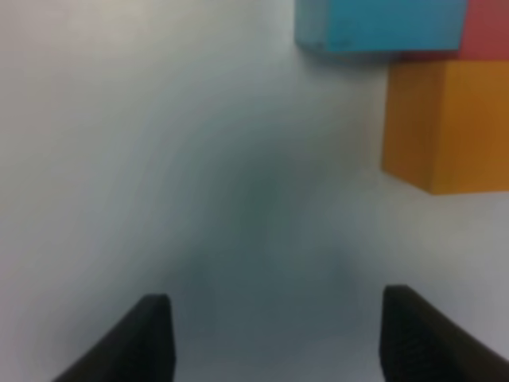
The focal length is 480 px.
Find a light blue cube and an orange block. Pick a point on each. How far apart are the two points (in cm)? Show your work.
Light blue cube: pixel (329, 25), depth ≈ 13.1 cm
Orange block: pixel (446, 142), depth ≈ 14.6 cm
Offset in the image plane ≈ 4.8 cm
Depth offset = 14.6 - 13.1 = 1.5 cm
Distance = sqrt(offset in the image plane^2 + depth offset^2) = sqrt(4.8^2 + 1.5^2) = 5.0 cm
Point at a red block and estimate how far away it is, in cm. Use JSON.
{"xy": [485, 41], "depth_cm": 13.9}
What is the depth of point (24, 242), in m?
0.173
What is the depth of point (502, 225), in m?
0.209
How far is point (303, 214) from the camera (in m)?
0.190
